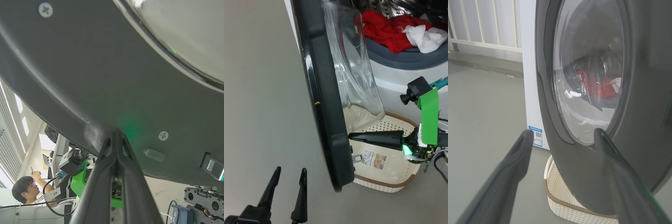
Distance of pixel (479, 71) from the lens? A rough figure will do. Tell me briefly.

1.6 m from the camera.

Is distance camera to the white railing near (482, 44) smaller than 3 m?

yes

Compute the depth of pixel (448, 59) in camera coordinates. A rough figure will do. Tell me briefly.

Depth: 1.6 m.

Pixel (499, 93) is how far from the camera? A rough figure will do. Tell me briefly.

I'd say 1.2 m.

distance from camera to pixel (460, 82)? A rough figure will do. Tell me briefly.

Approximately 1.4 m.

Say how far pixel (499, 93) is from the white railing near (482, 44). A rough figure will do. Tell me briefly.

Roughly 0.6 m.

How far apart are pixel (484, 19) and pixel (494, 44) in real space, point to point? A rough figure will do. Tell me briefly.

Roughly 0.2 m.

What's the camera's distance to pixel (484, 19)? A rough figure will do. Tell me briefly.

1.3 m or so.

